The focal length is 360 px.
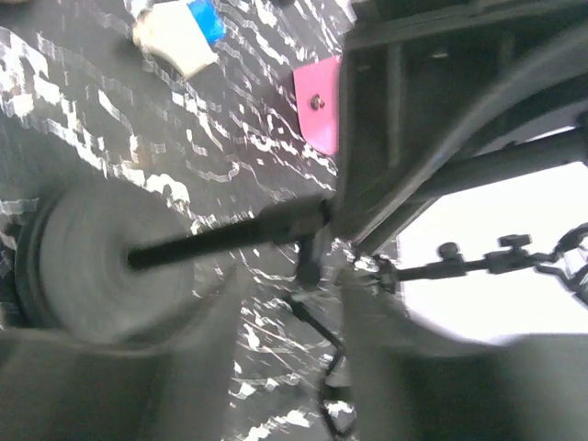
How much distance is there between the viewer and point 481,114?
0.127 m

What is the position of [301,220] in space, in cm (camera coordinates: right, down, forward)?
(0.3, -0.2, 16.5)

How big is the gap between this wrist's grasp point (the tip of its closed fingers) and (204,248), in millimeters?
68

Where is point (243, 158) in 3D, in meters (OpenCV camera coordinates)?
(-0.053, -0.068, 0.371)

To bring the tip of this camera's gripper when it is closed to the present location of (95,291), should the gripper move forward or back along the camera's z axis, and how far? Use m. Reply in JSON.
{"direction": "forward", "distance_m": 0.061}

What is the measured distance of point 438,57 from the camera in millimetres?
137

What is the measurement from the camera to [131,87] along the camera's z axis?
0.278 meters

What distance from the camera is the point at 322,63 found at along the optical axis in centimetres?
47.5

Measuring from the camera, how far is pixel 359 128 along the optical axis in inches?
5.95

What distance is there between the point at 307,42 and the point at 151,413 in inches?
23.10

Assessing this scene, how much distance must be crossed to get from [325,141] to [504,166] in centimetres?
37.3

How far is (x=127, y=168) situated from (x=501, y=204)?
0.611 meters

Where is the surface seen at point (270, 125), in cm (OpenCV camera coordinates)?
(-2.8, -11.7, 42.6)

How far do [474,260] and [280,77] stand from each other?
0.321m

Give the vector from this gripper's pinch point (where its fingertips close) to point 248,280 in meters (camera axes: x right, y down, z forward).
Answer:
(-0.042, 0.033, 0.190)

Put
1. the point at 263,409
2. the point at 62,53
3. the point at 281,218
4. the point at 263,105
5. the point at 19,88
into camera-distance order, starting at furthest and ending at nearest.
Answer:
the point at 263,105
the point at 263,409
the point at 62,53
the point at 19,88
the point at 281,218

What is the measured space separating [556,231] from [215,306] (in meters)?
0.633

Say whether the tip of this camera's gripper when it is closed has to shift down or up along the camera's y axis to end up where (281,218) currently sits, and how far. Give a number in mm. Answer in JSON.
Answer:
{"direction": "up", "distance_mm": 23}

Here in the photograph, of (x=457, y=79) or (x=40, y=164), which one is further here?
(x=40, y=164)

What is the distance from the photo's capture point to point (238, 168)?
36.2 cm

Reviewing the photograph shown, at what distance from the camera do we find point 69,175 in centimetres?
22.7

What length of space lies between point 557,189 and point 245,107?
1.735 ft

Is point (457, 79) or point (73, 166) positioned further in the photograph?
point (73, 166)

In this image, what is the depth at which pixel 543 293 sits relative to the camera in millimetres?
560

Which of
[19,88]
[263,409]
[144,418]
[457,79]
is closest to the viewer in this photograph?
[144,418]

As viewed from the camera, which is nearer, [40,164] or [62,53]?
[40,164]

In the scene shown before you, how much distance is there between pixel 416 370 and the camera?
0.075 metres
